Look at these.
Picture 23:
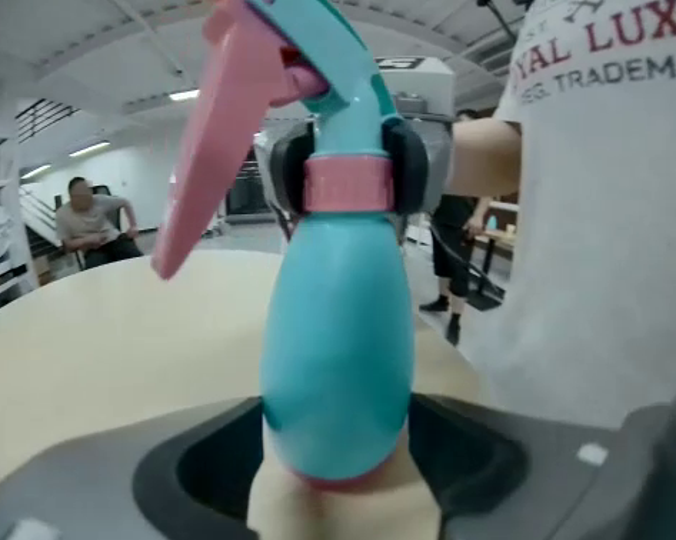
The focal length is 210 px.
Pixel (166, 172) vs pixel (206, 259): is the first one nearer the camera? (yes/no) No
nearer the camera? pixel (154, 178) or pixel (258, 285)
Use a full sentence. In the comparison between pixel (154, 178) and pixel (258, 285), the closer to the camera is pixel (258, 285).
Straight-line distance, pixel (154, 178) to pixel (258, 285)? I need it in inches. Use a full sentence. The estimated distance from pixel (258, 285) to pixel (154, 178) is 225.2 inches.
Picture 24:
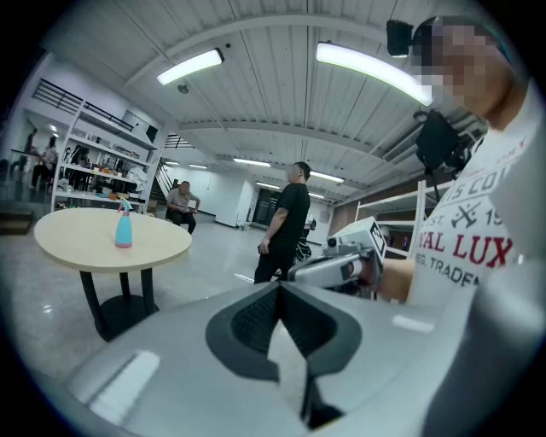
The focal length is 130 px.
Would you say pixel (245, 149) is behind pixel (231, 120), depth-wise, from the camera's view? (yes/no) Yes
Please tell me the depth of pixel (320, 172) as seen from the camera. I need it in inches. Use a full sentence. The distance from the camera to pixel (320, 172) is 132.9 inches.
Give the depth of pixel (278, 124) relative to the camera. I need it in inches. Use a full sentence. The distance from the camera to pixel (278, 124) is 91.8 inches.
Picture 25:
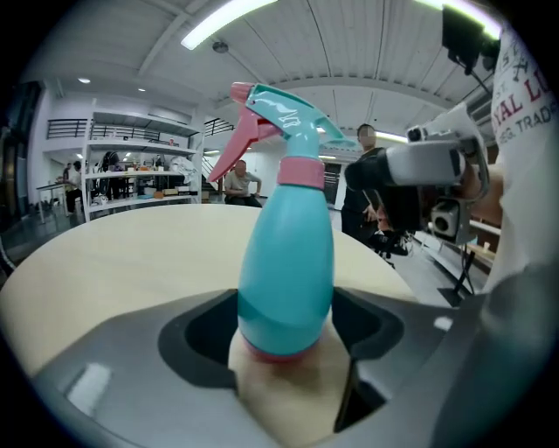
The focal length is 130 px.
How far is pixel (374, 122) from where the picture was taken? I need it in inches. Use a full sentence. The estimated depth of pixel (374, 122) from the camera is 95.6 inches.
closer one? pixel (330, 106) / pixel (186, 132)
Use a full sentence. Between pixel (330, 106) and pixel (186, 132), the one closer to the camera is pixel (186, 132).
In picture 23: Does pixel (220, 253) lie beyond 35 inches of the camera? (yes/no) No
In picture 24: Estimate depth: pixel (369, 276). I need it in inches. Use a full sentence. The distance between the camera and pixel (369, 276) comes out to 6.4 inches.
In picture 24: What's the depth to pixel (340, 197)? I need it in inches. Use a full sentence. The z-distance from the camera to pixel (340, 197) is 194.7 inches.
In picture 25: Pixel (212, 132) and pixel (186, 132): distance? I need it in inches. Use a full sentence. A string stretched from pixel (212, 132) to pixel (186, 132) would measure 172.4 inches.
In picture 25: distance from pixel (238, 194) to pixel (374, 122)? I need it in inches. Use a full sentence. Pixel (238, 194) and pixel (374, 122) are 145.4 inches apart.
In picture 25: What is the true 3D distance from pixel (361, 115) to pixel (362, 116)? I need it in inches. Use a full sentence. The vector from pixel (361, 115) to pixel (362, 116) has a length of 1.6 inches.
